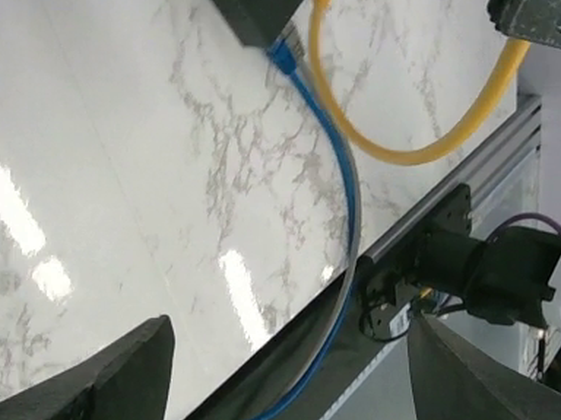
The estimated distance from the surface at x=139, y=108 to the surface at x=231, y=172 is 8.3 cm.
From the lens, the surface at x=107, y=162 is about 32.2 cm away.
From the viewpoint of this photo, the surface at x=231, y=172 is 39.1 cm away.
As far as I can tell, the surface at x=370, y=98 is 48.4 cm from the camera.
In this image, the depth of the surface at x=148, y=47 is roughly 32.5 cm.
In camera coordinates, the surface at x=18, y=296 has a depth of 30.0 cm.
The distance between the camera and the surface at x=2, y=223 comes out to 28.7 cm.
